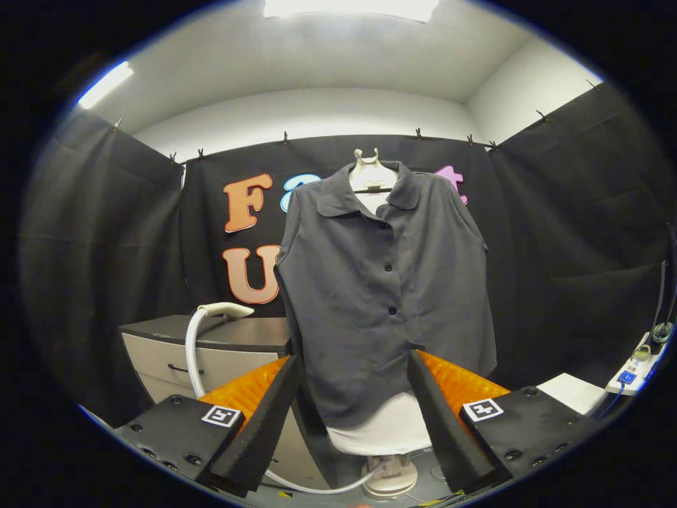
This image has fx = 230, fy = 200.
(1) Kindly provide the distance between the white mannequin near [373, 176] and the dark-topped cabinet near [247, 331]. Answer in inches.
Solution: 21.1
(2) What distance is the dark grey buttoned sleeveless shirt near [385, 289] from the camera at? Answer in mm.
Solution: 437
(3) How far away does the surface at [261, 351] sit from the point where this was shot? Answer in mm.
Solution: 410
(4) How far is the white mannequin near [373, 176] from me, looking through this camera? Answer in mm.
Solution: 527
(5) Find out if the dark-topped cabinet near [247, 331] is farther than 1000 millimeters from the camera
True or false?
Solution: False.
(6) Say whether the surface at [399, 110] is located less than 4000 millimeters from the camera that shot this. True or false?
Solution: True.
